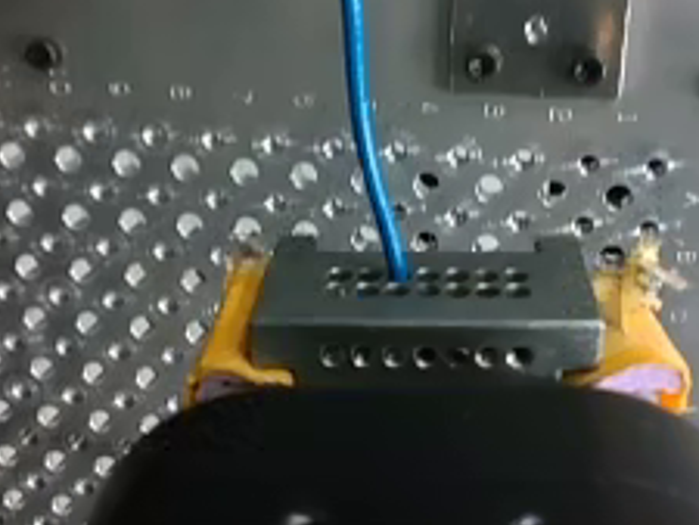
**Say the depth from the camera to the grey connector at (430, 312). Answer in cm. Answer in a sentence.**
The grey connector at (430, 312) has a depth from the camera of 11.5 cm.

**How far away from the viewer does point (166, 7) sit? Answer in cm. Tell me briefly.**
From the lens, point (166, 7) is about 29.2 cm away.

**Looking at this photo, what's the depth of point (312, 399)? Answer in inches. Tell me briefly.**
The z-distance from the camera to point (312, 399) is 3.5 in.

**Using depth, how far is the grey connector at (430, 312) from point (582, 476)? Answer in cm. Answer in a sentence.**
A string stretched from the grey connector at (430, 312) to point (582, 476) would measure 4.1 cm.

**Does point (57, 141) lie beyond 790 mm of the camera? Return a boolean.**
false

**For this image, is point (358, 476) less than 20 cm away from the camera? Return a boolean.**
true

